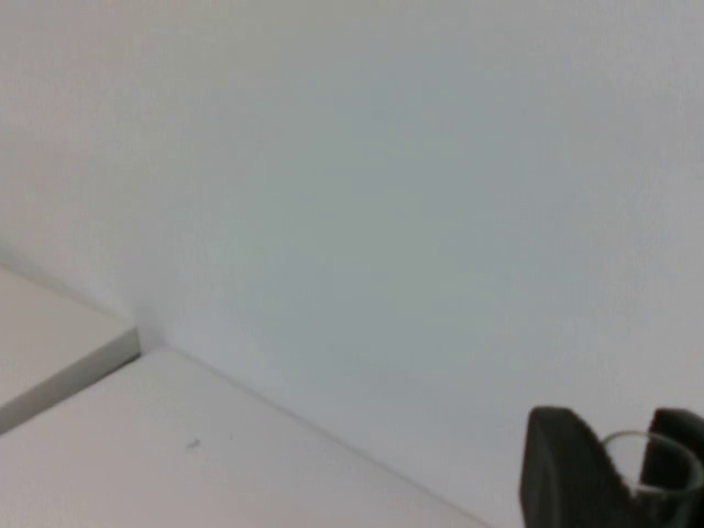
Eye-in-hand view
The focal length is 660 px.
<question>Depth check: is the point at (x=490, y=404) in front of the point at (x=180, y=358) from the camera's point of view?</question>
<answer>Yes</answer>
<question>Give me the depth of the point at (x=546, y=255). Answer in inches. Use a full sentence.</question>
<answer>The range from the camera to the point at (x=546, y=255) is 14.7in.</answer>
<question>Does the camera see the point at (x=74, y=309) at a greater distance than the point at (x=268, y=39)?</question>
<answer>Yes</answer>
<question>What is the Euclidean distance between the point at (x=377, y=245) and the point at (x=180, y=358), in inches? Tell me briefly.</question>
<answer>The point at (x=377, y=245) and the point at (x=180, y=358) are 12.0in apart.</answer>
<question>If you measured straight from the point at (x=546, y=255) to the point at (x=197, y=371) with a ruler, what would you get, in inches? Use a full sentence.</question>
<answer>The segment joining the point at (x=546, y=255) and the point at (x=197, y=371) has a length of 15.7in.</answer>
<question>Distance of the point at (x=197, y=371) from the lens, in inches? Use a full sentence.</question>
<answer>Judging by eye, the point at (x=197, y=371) is 25.9in from the camera.</answer>
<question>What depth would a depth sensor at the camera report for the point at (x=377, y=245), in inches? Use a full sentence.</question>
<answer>The distance between the camera and the point at (x=377, y=245) comes out to 18.1in.</answer>
